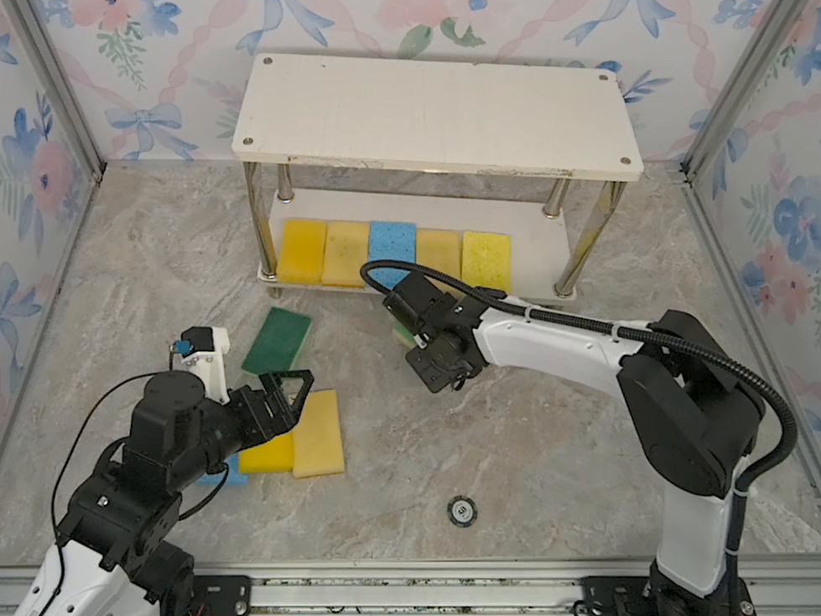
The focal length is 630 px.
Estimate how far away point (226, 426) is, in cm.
66.7
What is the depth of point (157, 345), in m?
0.987
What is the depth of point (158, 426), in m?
0.561
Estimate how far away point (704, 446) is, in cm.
49.4
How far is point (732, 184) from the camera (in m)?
1.177
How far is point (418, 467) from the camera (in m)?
0.867
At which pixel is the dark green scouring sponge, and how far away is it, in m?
(282, 333), 0.980 m
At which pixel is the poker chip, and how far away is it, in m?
(460, 512), 0.830 m
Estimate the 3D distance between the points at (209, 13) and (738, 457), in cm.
92.1
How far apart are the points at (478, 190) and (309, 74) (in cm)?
46.7
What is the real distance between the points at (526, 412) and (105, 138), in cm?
91.1
